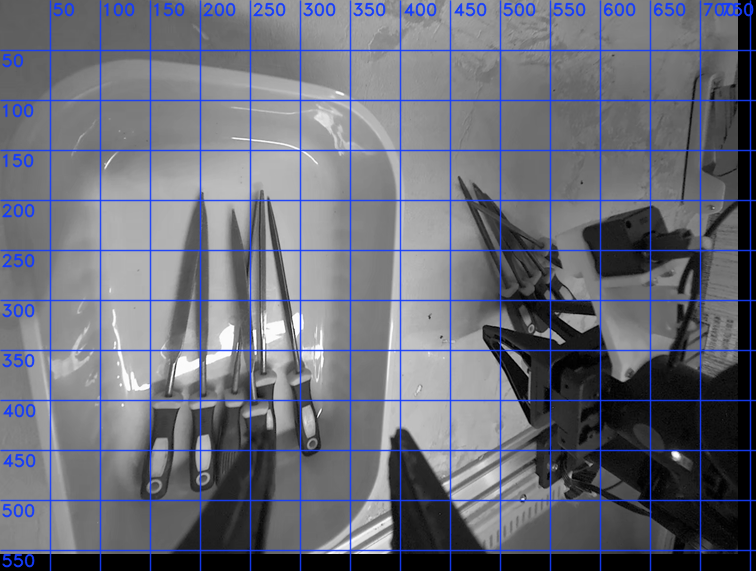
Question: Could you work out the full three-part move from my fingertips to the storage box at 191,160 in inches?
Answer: 3.2 left, then 1.9 up, then 5.2 forward

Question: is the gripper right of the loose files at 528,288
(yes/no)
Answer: No

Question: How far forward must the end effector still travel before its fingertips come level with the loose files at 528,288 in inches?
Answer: 8.3

